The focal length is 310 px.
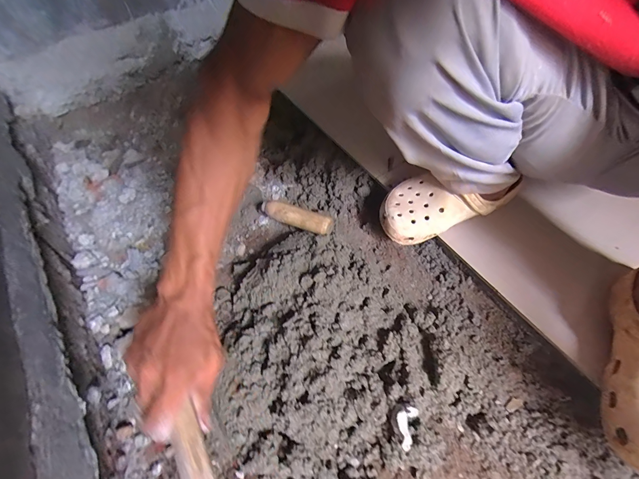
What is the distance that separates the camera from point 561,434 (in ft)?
1.246

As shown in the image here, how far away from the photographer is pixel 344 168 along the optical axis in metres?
0.578

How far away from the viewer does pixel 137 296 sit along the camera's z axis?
0.500 meters

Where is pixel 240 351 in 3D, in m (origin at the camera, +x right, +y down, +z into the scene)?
(-0.105, 0.150, 0.418)

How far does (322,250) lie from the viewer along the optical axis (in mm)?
463

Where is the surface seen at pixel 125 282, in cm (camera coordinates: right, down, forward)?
(-31.7, 7.1, 51.1)

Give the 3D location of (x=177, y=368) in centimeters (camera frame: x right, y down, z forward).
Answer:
(-13.0, 11.9, 28.7)

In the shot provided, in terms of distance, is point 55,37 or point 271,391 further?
point 55,37

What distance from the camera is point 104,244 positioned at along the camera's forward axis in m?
0.550

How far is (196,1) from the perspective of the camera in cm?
60.1

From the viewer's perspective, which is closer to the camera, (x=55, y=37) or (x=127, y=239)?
(x=127, y=239)

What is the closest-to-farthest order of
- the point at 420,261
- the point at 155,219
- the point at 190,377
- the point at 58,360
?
the point at 190,377
the point at 58,360
the point at 420,261
the point at 155,219

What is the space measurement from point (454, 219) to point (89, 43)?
2.328ft

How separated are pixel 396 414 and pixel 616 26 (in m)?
0.385

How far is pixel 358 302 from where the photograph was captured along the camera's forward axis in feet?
1.458

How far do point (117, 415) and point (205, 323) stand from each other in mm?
224

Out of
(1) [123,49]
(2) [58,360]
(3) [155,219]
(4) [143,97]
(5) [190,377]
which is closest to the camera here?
(5) [190,377]

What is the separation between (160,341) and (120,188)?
45.9cm

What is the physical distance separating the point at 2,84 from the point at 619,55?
0.856 metres

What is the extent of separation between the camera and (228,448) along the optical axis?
1.279ft

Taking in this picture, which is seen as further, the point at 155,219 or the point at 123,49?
the point at 123,49

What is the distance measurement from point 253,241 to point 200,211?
23.9cm

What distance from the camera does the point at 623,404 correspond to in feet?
1.130
